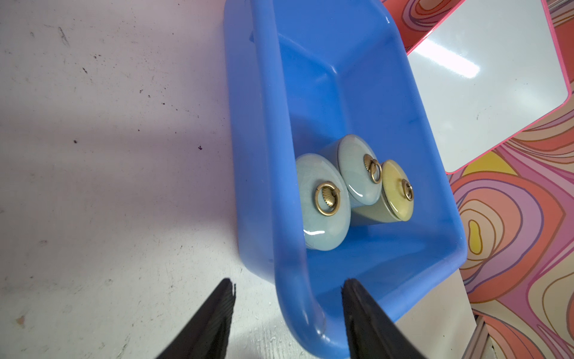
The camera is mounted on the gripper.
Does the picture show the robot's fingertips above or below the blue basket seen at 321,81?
Below
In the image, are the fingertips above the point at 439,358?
Yes
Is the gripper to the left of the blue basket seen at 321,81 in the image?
Yes
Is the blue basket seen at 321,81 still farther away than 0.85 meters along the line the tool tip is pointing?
No
